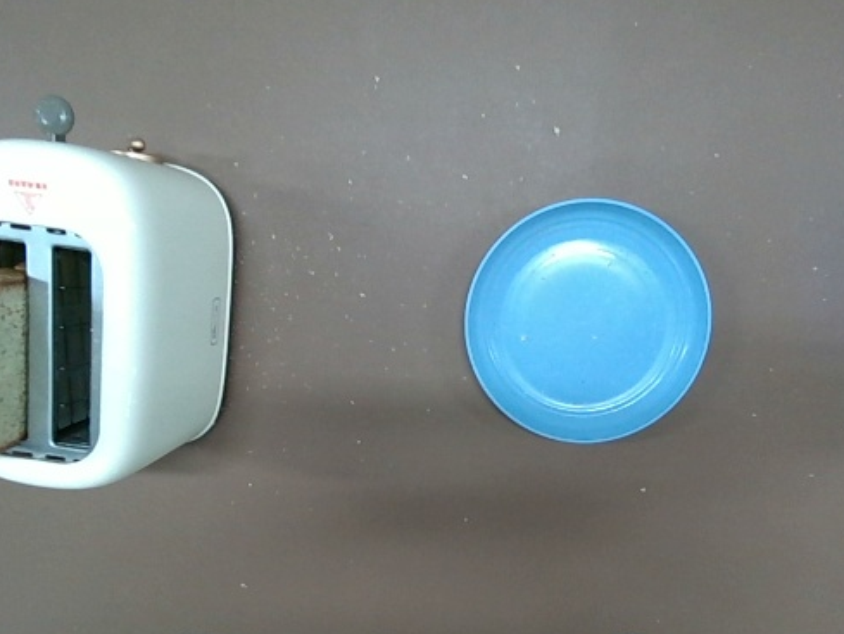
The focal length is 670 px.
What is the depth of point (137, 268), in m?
0.416
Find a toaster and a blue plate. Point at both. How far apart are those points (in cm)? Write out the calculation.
Toaster: pixel (119, 235), depth: about 40.7 cm
Blue plate: pixel (587, 320), depth: about 55.7 cm
Offset in the image plane: about 31.7 cm
Depth offset = 55.7 - 40.7 = 15.0 cm
Straight-line distance = sqrt(offset in the image plane^2 + depth offset^2) = sqrt(31.7^2 + 15.0^2) = 35.1 cm
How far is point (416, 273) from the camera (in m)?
0.563
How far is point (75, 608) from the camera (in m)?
0.640
